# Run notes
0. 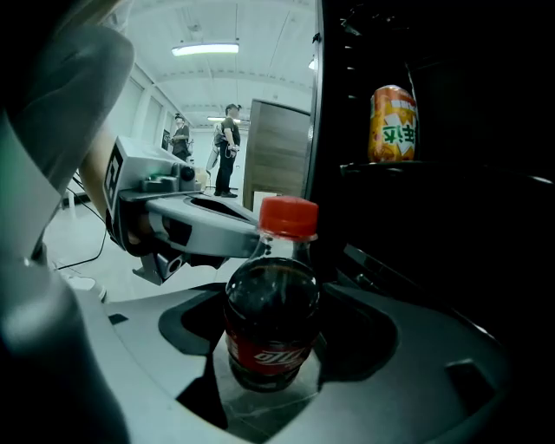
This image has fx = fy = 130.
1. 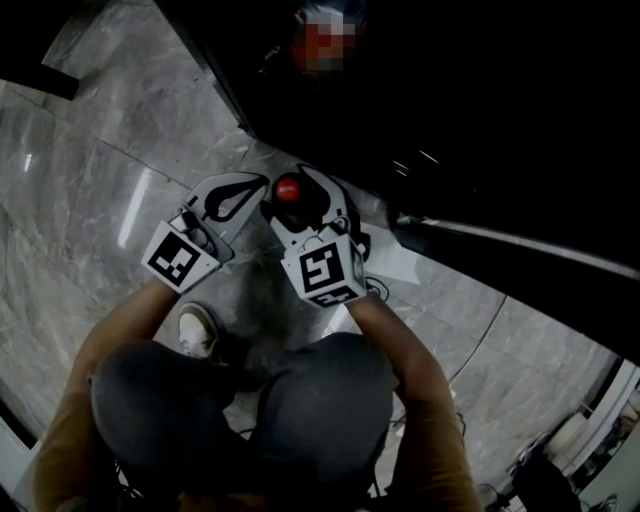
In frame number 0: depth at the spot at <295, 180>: 30.2 inches
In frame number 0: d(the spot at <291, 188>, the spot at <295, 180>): 2.0 inches
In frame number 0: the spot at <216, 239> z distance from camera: 3.9 inches
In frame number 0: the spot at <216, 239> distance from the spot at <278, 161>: 28.2 inches
